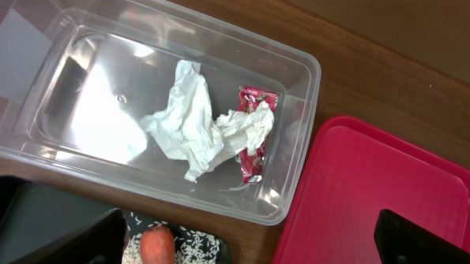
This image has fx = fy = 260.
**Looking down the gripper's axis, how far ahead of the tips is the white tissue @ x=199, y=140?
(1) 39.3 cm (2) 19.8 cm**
(2) 19.8 cm

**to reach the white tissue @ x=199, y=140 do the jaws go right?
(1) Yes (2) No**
(2) No

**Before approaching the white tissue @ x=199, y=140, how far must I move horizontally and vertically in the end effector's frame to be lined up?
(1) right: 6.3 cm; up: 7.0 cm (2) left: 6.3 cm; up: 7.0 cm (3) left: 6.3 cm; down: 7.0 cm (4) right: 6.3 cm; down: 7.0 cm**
(3) left: 6.3 cm; down: 7.0 cm

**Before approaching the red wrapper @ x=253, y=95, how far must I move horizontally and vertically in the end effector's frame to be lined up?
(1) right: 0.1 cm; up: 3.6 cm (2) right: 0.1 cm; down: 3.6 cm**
(2) right: 0.1 cm; down: 3.6 cm

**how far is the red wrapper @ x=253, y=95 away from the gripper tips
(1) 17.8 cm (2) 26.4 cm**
(2) 26.4 cm

